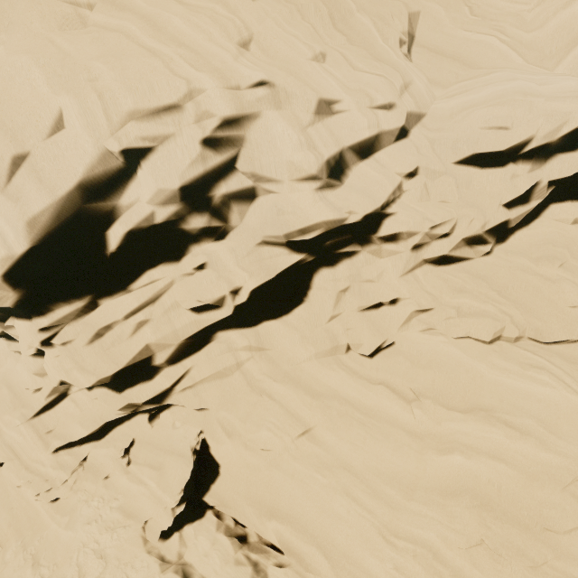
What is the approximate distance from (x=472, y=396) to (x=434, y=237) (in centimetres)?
562

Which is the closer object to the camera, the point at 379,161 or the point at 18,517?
the point at 379,161

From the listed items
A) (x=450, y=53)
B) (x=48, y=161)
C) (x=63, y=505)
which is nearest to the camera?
(x=48, y=161)

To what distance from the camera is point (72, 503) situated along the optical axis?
1197 cm

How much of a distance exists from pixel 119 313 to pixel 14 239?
3.34 meters

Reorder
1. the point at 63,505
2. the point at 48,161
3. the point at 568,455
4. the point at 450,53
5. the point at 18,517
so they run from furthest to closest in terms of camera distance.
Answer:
the point at 18,517
the point at 63,505
the point at 450,53
the point at 568,455
the point at 48,161

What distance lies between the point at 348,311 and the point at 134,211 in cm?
797

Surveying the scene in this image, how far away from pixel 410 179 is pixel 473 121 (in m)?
2.52

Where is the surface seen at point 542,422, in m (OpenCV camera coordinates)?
(7.75, 4.07, 8.84)

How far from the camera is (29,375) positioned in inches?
479

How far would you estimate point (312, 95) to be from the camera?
8.53 m

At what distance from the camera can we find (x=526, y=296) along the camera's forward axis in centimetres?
1045

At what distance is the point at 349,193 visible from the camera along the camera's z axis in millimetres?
9266

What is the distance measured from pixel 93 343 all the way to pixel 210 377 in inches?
168

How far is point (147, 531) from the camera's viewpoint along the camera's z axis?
10688 mm

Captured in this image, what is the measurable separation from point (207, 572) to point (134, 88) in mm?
14842

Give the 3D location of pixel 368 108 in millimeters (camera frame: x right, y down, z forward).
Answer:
(2569, -5791, 9289)

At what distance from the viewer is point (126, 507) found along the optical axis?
37.2ft

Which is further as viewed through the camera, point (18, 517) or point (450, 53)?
point (18, 517)

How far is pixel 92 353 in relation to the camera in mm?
10180

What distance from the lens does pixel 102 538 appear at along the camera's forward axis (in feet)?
34.5

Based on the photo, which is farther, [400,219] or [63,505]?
[63,505]

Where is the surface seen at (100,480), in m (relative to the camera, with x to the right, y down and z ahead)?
(-7.94, 8.09, 12.18)
